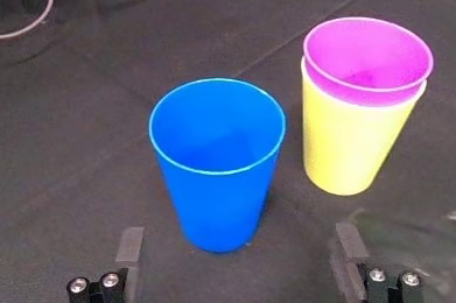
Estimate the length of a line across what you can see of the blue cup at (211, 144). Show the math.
Physical size ≈ 9.0 cm
Endpoints: (185, 234), (231, 79)
Apparent size = √((231 − 185)² + (234 − 79)²) = 162 px
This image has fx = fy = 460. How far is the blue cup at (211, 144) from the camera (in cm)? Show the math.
Depth = focal length × physical size ÷ apparent size = 460 × 9.0 ÷ 162 = 25.6 cm
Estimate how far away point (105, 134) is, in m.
0.326
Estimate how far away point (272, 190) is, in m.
0.286
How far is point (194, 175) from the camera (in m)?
0.197
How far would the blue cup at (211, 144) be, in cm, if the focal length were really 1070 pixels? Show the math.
Depth = focal length × physical size ÷ apparent size = 1070 × 9.0 ÷ 162 = 59.4 cm
